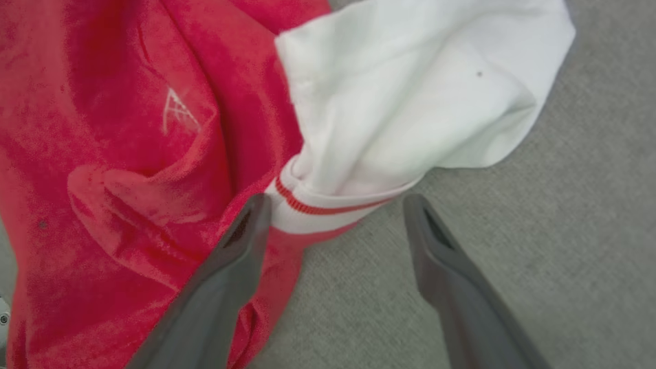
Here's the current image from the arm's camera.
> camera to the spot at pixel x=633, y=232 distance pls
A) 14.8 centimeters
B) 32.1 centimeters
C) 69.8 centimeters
A
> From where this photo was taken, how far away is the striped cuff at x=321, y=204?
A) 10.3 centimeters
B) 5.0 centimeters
A
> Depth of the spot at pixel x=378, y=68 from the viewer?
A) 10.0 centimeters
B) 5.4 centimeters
A
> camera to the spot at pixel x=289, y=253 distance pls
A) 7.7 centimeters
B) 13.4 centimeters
B
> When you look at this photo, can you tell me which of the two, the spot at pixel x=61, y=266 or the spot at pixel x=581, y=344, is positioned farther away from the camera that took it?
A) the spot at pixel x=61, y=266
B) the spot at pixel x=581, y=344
B
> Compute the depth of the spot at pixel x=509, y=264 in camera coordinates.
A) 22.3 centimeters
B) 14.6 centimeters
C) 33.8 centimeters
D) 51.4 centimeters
B
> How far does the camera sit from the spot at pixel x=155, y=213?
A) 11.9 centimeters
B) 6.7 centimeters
A
